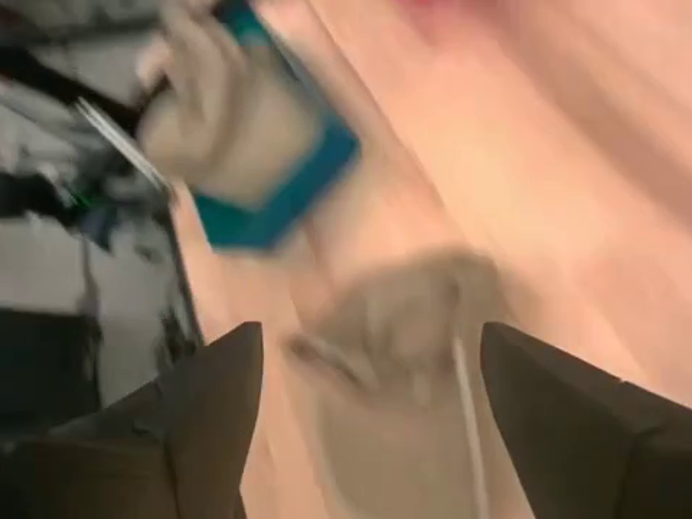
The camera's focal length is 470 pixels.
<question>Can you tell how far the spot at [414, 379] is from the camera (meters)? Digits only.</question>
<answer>0.365</answer>
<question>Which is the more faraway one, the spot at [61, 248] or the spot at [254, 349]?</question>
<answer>spot at [61, 248]</answer>
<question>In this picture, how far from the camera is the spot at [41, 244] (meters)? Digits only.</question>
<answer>3.272</answer>
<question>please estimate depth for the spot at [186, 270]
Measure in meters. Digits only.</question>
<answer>0.626</answer>
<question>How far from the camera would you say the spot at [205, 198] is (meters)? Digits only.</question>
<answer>0.527</answer>
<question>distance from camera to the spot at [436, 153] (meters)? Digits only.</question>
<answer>0.423</answer>
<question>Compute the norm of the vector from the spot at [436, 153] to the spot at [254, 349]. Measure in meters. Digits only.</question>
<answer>0.364</answer>
